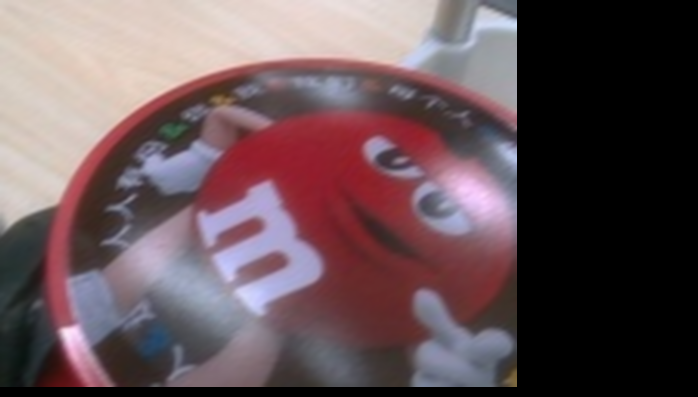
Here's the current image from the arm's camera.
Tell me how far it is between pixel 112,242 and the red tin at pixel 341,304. about 2.6 centimetres
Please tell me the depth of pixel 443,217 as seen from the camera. about 7.8 centimetres
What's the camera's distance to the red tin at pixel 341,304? about 7.0 centimetres
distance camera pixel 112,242 about 7.5 centimetres
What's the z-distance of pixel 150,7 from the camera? about 35.2 centimetres
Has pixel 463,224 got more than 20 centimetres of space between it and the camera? no
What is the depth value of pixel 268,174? about 8.1 centimetres
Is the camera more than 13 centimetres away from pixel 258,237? no
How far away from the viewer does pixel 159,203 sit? about 7.8 centimetres
